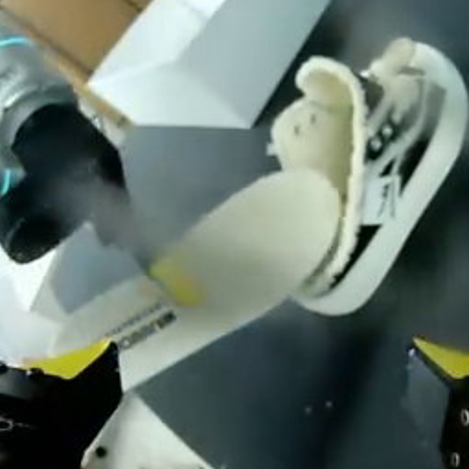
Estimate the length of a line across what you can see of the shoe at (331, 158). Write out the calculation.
Physical span: about 13.6 cm
Endpoints: (272, 129), (425, 205)
Span in pixels = sqrt((425 - 272)^2 + (205 - 129)^2) = 171 px
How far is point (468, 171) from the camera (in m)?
0.292
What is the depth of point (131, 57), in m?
0.698
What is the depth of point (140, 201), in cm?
60.3
